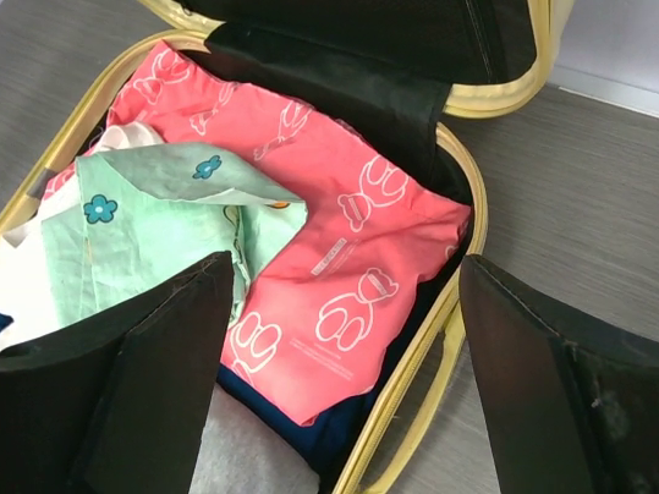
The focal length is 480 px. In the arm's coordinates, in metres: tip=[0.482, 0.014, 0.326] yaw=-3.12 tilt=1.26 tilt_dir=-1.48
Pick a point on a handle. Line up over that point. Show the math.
Handle: pixel (454, 328)
Going straight down, the gripper lands at: (412, 335)
Error right in the picture ~ 0.028 m
Error up in the picture ~ 0.008 m
Picture right, in the arm's axes = (cos(yaw), sin(yaw)) = (cos(-3.12), sin(-3.12)) = (-1.000, -0.022)
Picture up, in the arm's axes = (-sin(yaw), cos(yaw)) = (0.022, -1.000)
Move = error right * picture right + error up * picture up = 0.028 * (-1.000, -0.022) + 0.008 * (0.022, -1.000) = (-0.028, -0.009) m
Target = tip + move = (0.482, 0.014) + (-0.028, -0.009) = (0.454, 0.005) m
Length of the move = sqrt((-0.028)**2 + (-0.009)**2) = 0.029 m
Lined up before the move (within 0.02 m)? 0.029 >= 0.02, so no
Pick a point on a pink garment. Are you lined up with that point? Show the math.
Pink garment: pixel (331, 301)
Going straight down, the gripper lands at: (412, 335)
Error right in the picture ~ -0.054 m
Error up in the picture ~ 0.023 m
Picture right, in the arm's axes = (cos(yaw), sin(yaw)) = (cos(-3.12), sin(-3.12)) = (-1.000, -0.022)
Picture up, in the arm's axes = (-sin(yaw), cos(yaw)) = (0.022, -1.000)
Move = error right * picture right + error up * picture up = -0.054 * (-1.000, -0.022) + 0.023 * (0.022, -1.000) = (0.055, -0.022) m
Target = tip + move = (0.482, 0.014) + (0.055, -0.022) = (0.537, -0.008) m
Length of the move = sqrt(0.055**2 + (-0.022)**2) = 0.059 m
Lined up (within 0.02 m)? 0.059 >= 0.02, so no
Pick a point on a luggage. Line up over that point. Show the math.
Luggage: pixel (397, 17)
Going straight down, the gripper lands at: (412, 335)
Error right in the picture ~ 0.009 m (measured parallel to the ground, though from here the point appears left of the landing spot)
Error up in the picture ~ 0.209 m
Picture right, in the arm's axes = (cos(yaw), sin(yaw)) = (cos(-3.12), sin(-3.12)) = (-1.000, -0.022)
Picture up, in the arm's axes = (-sin(yaw), cos(yaw)) = (0.022, -1.000)
Move = error right * picture right + error up * picture up = 0.009 * (-1.000, -0.022) + 0.209 * (0.022, -1.000) = (-0.004, -0.209) m
Target = tip + move = (0.482, 0.014) + (-0.004, -0.209) = (0.478, -0.195) m
Length of the move = sqrt((-0.004)**2 + (-0.209)**2) = 0.209 m
Lined up before the move (within 0.02 m)? 0.209 >= 0.02, so no
